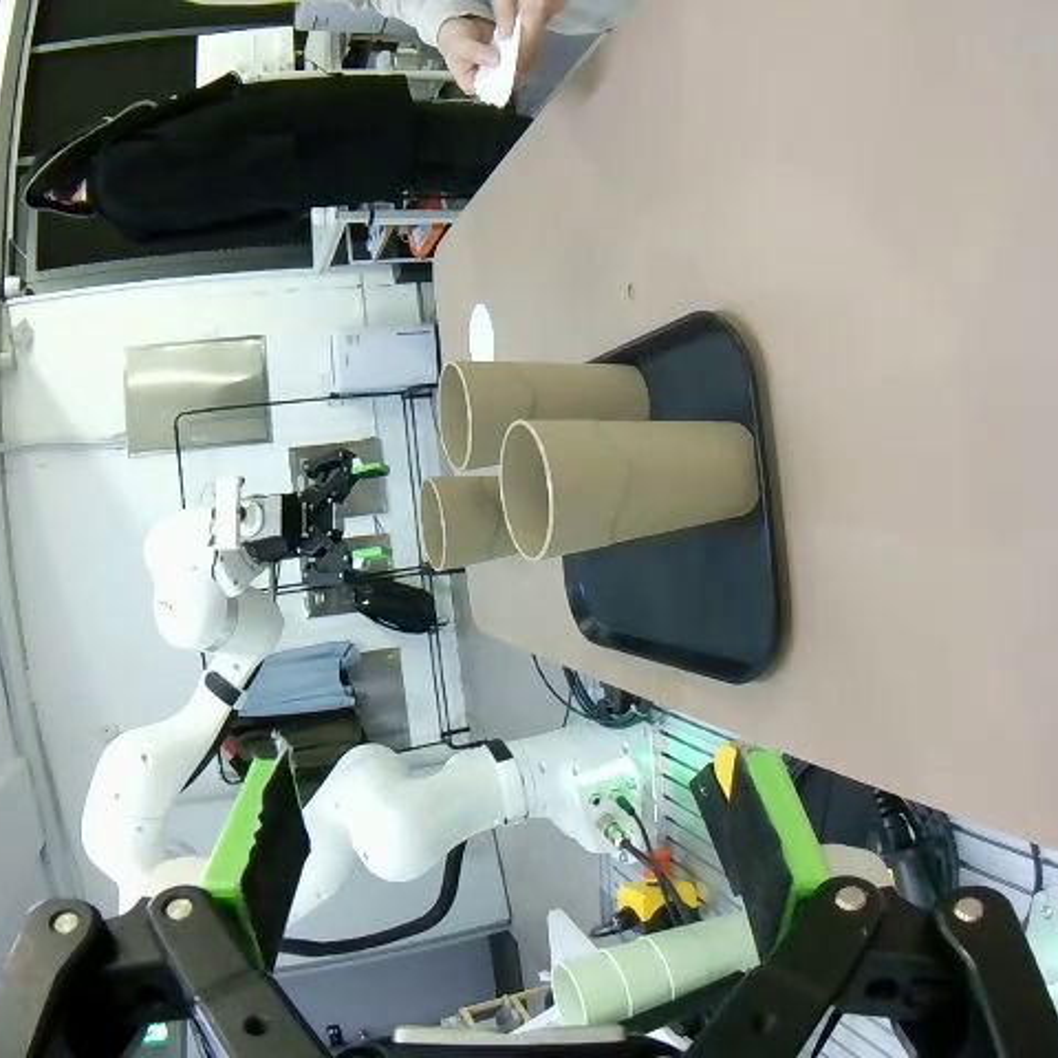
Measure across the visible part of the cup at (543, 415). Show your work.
Actual size ≈ 16.8 cm
Opposite edges: (439, 415), (646, 415)
Size in pixels = 646 − 439 = 207 px
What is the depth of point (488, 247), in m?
0.939
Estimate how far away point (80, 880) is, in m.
3.846
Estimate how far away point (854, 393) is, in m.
0.418
